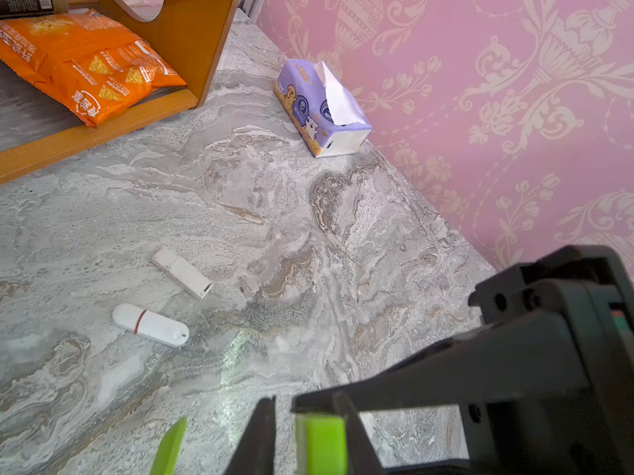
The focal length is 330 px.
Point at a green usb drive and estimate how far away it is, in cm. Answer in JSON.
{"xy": [320, 464], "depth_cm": 6.8}
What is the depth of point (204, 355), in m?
0.277
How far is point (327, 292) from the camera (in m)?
0.376
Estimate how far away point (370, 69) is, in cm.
61.5
